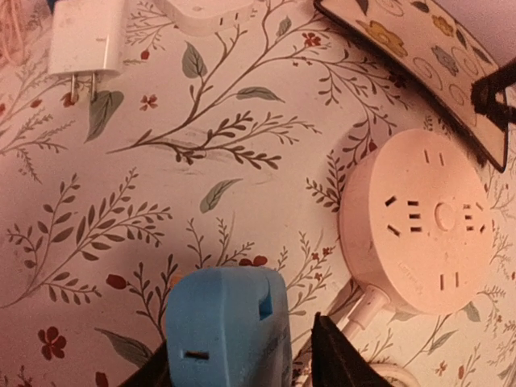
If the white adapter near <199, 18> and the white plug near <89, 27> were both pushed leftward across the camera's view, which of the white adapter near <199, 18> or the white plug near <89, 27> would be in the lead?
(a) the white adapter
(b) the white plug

(b)

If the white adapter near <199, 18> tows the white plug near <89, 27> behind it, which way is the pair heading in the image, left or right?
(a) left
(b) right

(b)

